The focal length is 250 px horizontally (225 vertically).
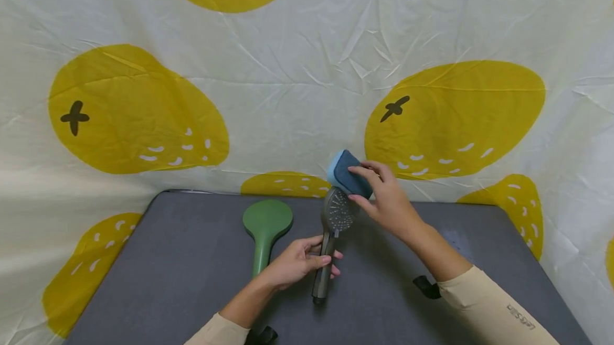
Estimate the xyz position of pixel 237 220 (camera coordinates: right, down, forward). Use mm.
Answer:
(-185, 144, 654)

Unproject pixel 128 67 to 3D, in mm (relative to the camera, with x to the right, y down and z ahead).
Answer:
(-317, -207, 444)

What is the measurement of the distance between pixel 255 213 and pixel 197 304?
24.8 cm

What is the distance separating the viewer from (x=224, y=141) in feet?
1.816

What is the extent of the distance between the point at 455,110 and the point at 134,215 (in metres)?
0.791

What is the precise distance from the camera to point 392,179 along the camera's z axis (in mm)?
424

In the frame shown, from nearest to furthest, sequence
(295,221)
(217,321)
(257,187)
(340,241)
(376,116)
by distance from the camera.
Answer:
(217,321) < (376,116) < (340,241) < (257,187) < (295,221)

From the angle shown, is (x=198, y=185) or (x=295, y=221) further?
(x=295, y=221)

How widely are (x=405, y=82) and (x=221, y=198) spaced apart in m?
0.572

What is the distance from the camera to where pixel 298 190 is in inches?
26.96

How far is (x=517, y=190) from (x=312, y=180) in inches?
20.83

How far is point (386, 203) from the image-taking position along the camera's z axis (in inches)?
15.70

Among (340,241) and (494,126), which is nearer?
(494,126)

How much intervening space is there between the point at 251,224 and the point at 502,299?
492 millimetres

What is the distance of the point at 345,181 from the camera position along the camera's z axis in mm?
428

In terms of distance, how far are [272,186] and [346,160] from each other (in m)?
0.299

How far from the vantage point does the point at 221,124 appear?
51.3 centimetres

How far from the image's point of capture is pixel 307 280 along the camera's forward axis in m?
0.521

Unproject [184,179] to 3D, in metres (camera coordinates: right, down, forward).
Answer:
(-0.346, 0.024, 0.698)

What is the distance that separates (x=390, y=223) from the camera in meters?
0.393

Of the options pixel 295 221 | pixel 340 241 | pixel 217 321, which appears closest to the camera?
pixel 217 321

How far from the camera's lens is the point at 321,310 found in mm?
503

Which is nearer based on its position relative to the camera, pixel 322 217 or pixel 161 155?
pixel 322 217
